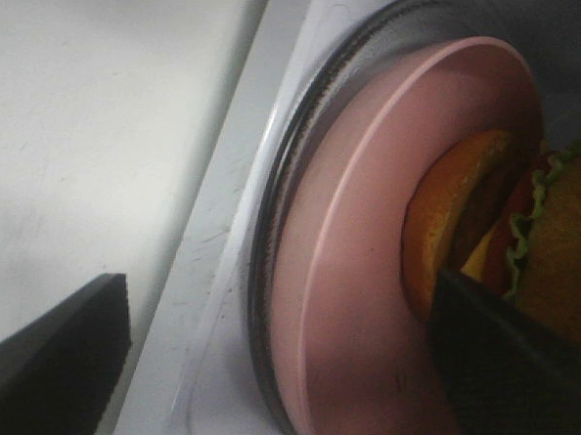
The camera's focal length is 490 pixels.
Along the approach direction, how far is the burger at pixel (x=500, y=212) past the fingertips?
99 millimetres.
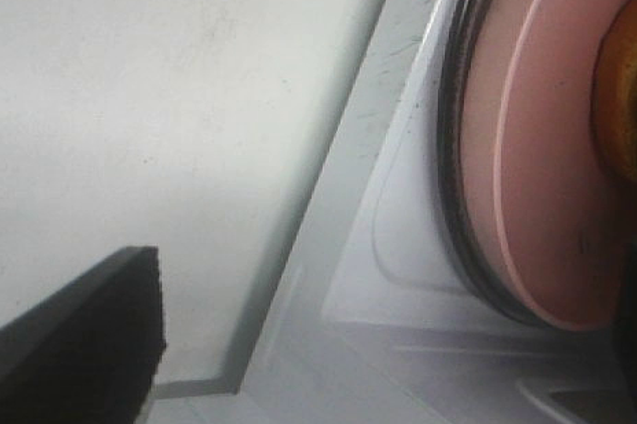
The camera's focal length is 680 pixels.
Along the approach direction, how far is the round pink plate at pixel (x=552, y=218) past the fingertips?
175 millimetres.
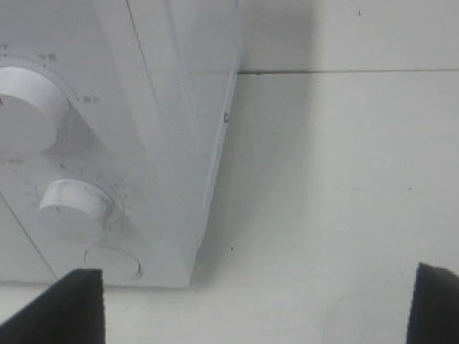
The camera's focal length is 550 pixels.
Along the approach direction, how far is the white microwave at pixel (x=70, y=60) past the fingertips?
139 millimetres.
